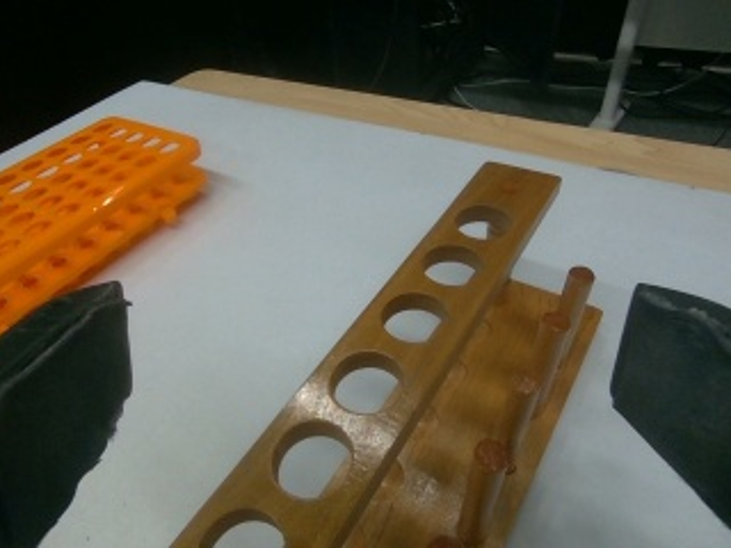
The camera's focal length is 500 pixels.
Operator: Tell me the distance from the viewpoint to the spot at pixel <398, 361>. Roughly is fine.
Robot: 16 cm.
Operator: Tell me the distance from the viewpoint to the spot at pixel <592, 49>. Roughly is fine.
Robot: 195 cm.
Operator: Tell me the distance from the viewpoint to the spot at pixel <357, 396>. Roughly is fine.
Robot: 25 cm.
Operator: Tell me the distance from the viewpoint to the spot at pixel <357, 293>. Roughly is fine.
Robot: 30 cm.
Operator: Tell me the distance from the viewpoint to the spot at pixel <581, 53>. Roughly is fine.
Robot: 198 cm.
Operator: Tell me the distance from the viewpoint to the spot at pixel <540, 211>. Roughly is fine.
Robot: 21 cm.
